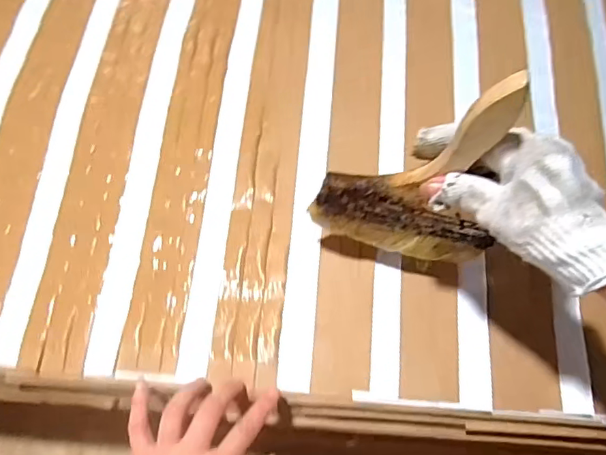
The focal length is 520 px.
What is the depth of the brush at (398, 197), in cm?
38.5
